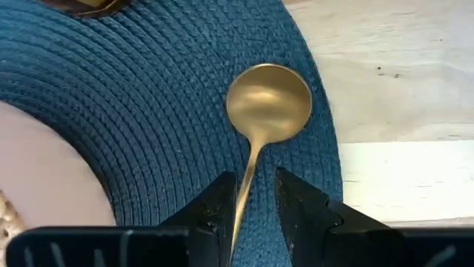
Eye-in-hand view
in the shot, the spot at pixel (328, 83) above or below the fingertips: Above
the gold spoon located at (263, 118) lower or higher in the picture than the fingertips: Higher
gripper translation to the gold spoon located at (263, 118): Right 4 mm, up 21 mm, forward 22 mm
